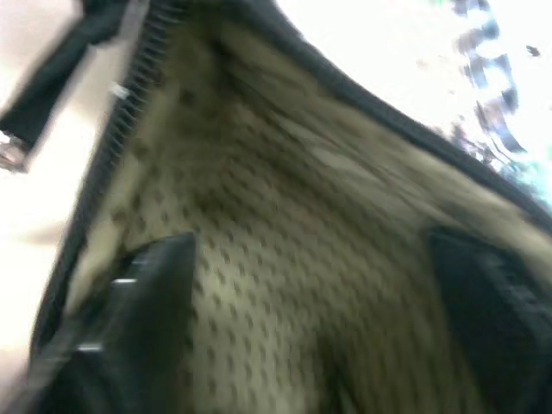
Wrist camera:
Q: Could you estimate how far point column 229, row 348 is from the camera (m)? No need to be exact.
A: 0.13 m
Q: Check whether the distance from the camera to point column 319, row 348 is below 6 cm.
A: no
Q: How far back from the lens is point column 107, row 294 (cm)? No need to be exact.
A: 6 cm
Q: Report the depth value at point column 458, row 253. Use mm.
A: 77 mm
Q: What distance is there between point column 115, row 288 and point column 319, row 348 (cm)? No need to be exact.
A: 11 cm
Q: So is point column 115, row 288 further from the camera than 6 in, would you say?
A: no
